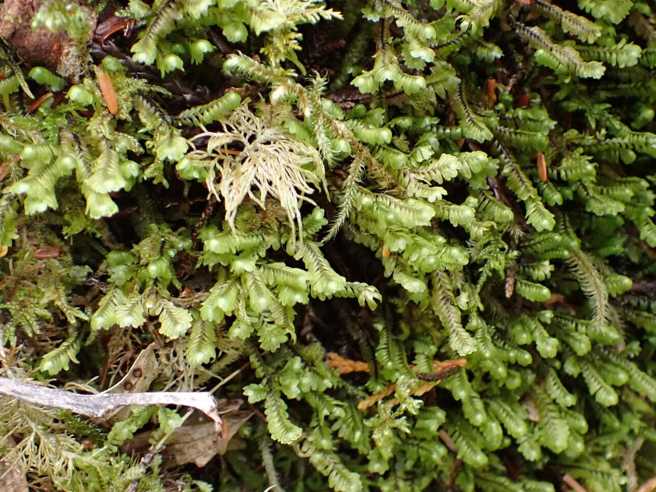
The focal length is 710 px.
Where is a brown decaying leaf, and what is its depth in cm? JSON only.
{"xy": [196, 437], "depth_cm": 12.3}
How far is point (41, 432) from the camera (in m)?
0.11
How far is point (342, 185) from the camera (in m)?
0.12
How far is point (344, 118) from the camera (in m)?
0.12
